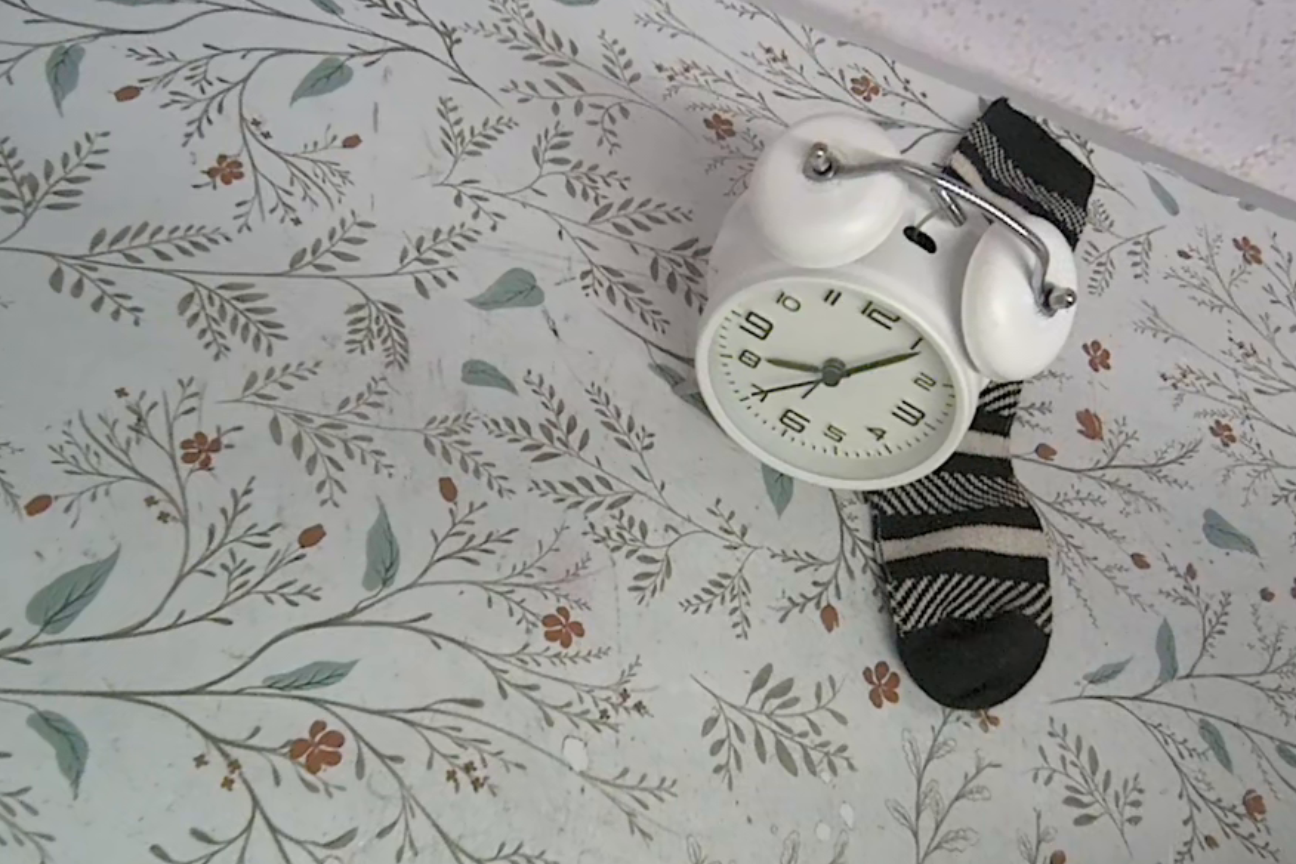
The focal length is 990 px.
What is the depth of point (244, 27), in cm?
41.3
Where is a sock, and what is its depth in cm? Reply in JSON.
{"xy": [960, 531], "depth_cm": 41.1}
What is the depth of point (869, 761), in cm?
37.1
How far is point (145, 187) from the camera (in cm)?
37.2
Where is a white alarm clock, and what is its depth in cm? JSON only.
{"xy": [891, 290], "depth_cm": 30.8}
